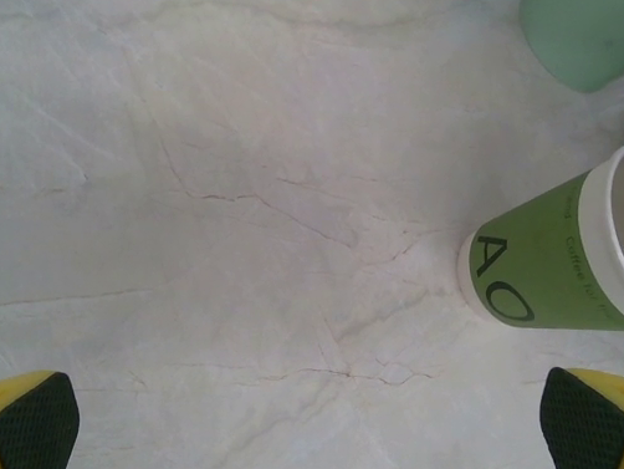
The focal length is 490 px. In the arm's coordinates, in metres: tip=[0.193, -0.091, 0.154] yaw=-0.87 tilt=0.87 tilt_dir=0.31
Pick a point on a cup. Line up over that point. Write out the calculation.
Cup: pixel (605, 253)
Going straight down, the gripper lands at: (175, 389)
Gap right in the image ≈ 0.148 m
Gap up in the image ≈ 0.051 m
Image right, in the arm's axes = (cos(yaw), sin(yaw)) = (cos(-0.87), sin(-0.87)) = (0.645, -0.764)
Image up, in the arm's axes = (-sin(yaw), cos(yaw)) = (0.764, 0.645)
Move = gap right × image right + gap up × image up = 0.148 × (0.645, -0.764) + 0.051 × (0.764, 0.645) = (0.134, -0.080) m
Target = tip + move = (0.193, -0.091) + (0.134, -0.080) = (0.327, -0.171) m
Length of the move = √(0.134² + (-0.080)²) = 0.156 m
Lined up before the move (within 0.02 m)? 0.156 ≥ 0.02, so no
